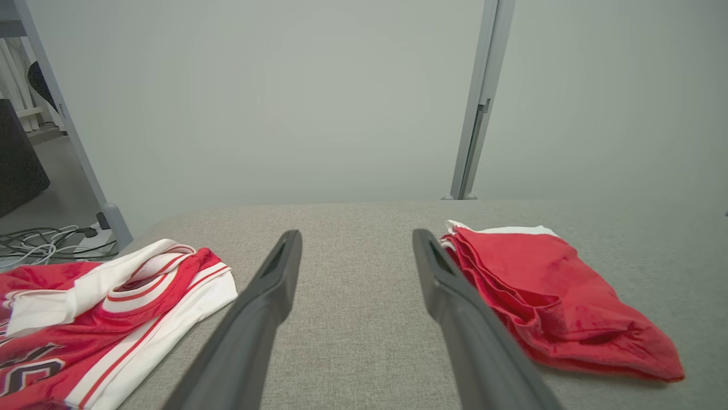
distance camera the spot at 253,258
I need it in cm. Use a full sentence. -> Seen from the camera, the spot at 253,258 lies at a depth of 34.1 cm.
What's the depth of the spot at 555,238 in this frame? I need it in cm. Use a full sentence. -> Seen from the camera, the spot at 555,238 lies at a depth of 30.3 cm.
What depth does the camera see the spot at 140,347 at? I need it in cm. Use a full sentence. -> The spot at 140,347 lies at roughly 22.6 cm from the camera.
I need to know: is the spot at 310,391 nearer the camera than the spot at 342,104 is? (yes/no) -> yes
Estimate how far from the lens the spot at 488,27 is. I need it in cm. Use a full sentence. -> Along the camera's viewing axis, the spot at 488,27 is 60.9 cm out.
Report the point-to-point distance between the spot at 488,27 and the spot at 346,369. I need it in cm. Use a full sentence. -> The segment joining the spot at 488,27 and the spot at 346,369 has a length of 73.4 cm.
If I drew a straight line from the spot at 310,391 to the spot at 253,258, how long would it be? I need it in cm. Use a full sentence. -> A string stretched from the spot at 310,391 to the spot at 253,258 would measure 18.2 cm.
